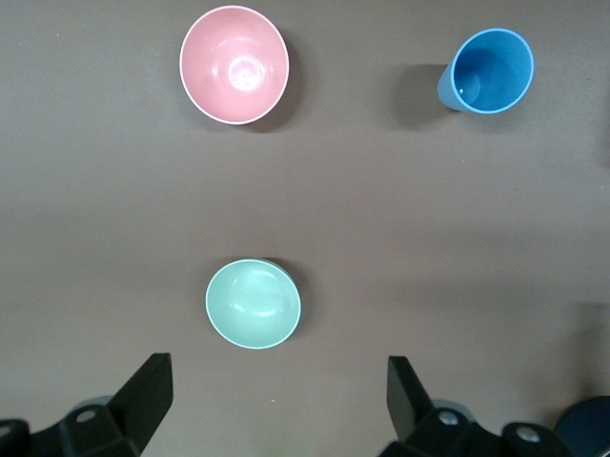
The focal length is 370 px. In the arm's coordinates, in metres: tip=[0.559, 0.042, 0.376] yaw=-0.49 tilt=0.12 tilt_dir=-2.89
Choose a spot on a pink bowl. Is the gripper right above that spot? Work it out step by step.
Pink bowl: pixel (233, 52)
Spot straight below the gripper: (319, 220)
Gap right in the image ≈ -0.110 m
Gap up in the image ≈ 0.226 m
Image right, in the arm's axes = (cos(yaw), sin(yaw)) = (cos(-0.49), sin(-0.49)) = (0.882, -0.471)
Image up, in the arm's axes = (-sin(yaw), cos(yaw)) = (0.471, 0.882)
Move = gap right · image right + gap up · image up = -0.110 · (0.882, -0.471) + 0.226 · (0.471, 0.882) = (0.009, 0.251) m
New position = tip + move = (0.559, 0.042) + (0.009, 0.251) = (0.568, 0.293) m
Length of the move = √(0.009² + 0.251²) = 0.251 m
Lined up (within 0.02 m)? 0.251 ≥ 0.02, so no
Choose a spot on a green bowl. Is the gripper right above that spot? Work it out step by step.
Green bowl: pixel (253, 300)
Spot straight below the gripper: (319, 220)
Gap right in the image ≈ -0.103 m
Gap up in the image ≈ -0.124 m
Image right, in the arm's axes = (cos(yaw), sin(yaw)) = (cos(-0.49), sin(-0.49)) = (0.882, -0.471)
Image up, in the arm's axes = (-sin(yaw), cos(yaw)) = (0.471, 0.882)
Move = gap right · image right + gap up · image up = -0.103 · (0.882, -0.471) + (-0.124) · (0.471, 0.882) = (-0.149, -0.061) m
New position = tip + move = (0.559, 0.042) + (-0.149, -0.061) = (0.410, -0.019) m
Length of the move = √((-0.149)² + (-0.061)²) = 0.161 m
Lined up (within 0.02 m)? 0.161 ≥ 0.02, so no
